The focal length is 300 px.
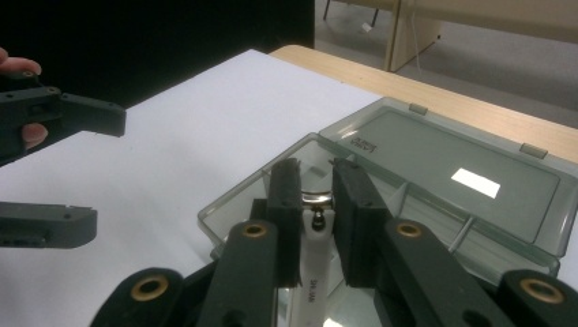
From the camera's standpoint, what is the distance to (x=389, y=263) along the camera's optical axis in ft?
0.209

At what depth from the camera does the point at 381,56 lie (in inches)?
74.20

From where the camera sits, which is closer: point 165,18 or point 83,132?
point 83,132

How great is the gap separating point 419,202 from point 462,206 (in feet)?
0.196

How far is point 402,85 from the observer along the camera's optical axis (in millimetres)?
439

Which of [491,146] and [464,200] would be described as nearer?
[464,200]

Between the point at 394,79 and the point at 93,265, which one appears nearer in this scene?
the point at 93,265

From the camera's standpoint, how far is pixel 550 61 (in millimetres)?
1722

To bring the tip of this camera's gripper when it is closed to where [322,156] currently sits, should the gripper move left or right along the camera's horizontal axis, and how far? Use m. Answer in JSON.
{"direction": "right", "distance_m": 0.023}

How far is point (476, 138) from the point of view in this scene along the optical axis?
307mm

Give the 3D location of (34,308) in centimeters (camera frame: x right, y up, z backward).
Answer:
(-18.7, -10.7, -21.7)

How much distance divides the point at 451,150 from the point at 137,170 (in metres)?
0.329

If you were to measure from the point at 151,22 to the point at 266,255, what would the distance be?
0.861 metres

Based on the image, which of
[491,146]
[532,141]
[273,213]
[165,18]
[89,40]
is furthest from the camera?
[165,18]

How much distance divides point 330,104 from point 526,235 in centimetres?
24.1

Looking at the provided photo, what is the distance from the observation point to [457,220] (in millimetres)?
203

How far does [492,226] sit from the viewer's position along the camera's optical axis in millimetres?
188

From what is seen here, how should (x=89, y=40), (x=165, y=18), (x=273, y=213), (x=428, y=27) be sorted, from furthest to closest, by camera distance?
(x=428, y=27) > (x=165, y=18) > (x=89, y=40) > (x=273, y=213)

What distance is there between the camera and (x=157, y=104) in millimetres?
410

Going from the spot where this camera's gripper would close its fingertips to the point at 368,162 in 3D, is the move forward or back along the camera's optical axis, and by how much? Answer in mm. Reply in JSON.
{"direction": "forward", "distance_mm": 129}

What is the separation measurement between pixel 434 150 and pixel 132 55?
2.457 ft

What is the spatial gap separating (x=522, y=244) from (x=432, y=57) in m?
1.976

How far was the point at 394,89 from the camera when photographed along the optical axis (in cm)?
43.3

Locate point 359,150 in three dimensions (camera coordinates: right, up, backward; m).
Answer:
(0.068, 0.013, -0.285)

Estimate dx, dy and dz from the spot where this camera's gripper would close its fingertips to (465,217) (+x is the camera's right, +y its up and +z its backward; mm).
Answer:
(111, -30, -87)

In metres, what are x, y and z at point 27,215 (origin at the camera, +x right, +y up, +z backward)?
(-0.122, -0.024, -0.137)

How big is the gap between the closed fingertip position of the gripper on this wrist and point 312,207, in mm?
22
